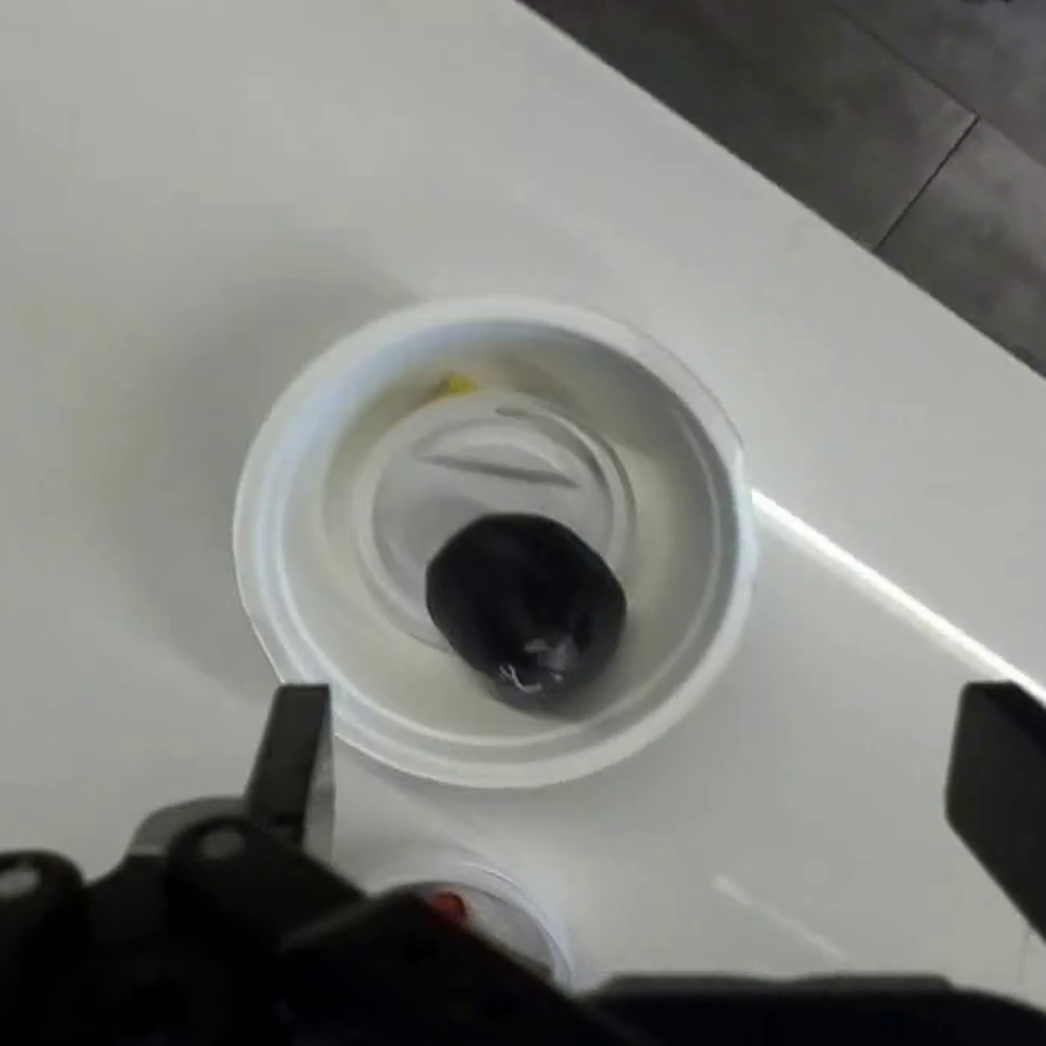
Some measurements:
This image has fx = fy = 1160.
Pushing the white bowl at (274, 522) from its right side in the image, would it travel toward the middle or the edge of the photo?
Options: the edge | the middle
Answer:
the edge
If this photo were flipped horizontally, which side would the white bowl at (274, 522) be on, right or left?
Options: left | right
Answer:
right
